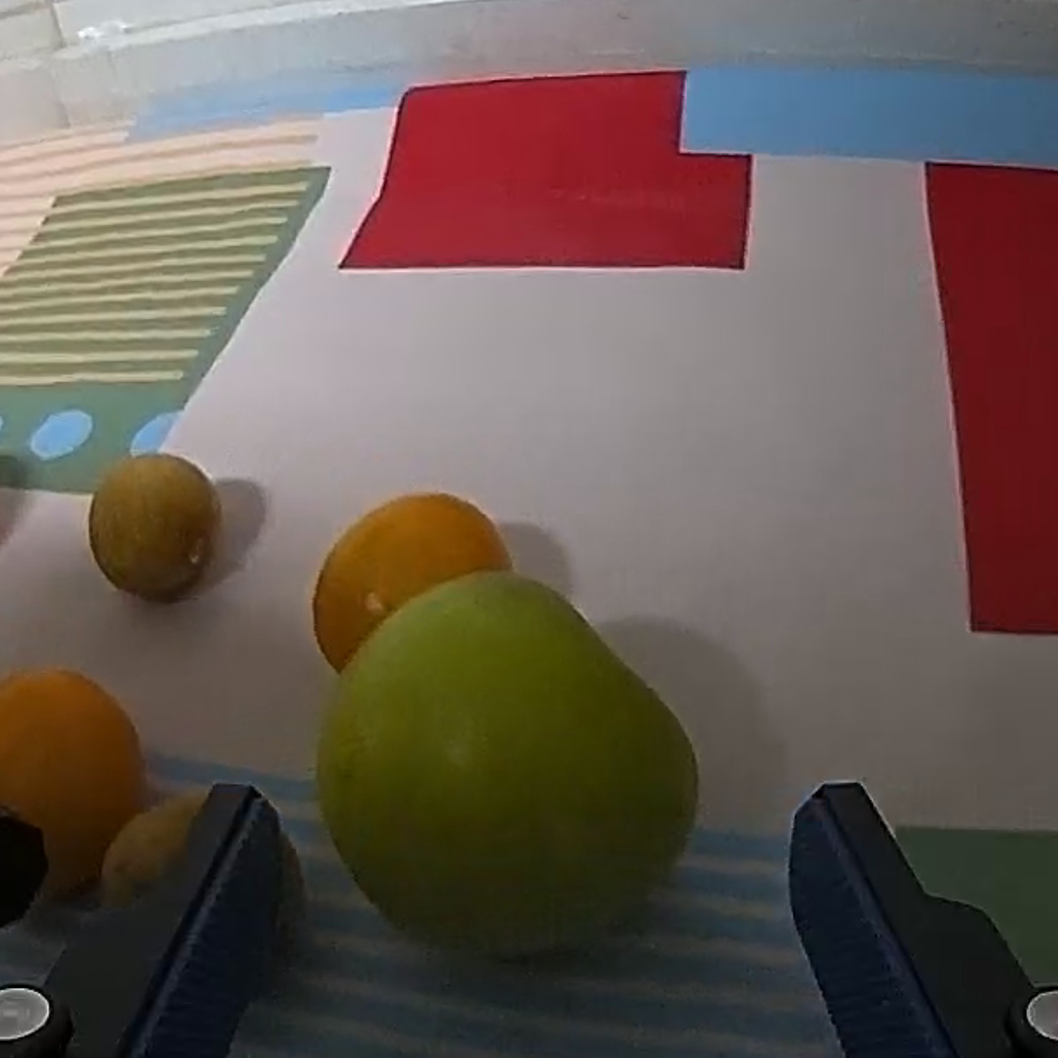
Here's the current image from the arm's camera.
Question: Is the big green pear-shaped fruit at (504, 781) narrow enough to fit in the gripper, which opens to 1 inch? True or false?
Answer: false

Question: To bring the large orange at (408, 546) over to the big green pear-shaped fruit at (504, 781), does the robot need to move it down or up in the image?
Answer: down

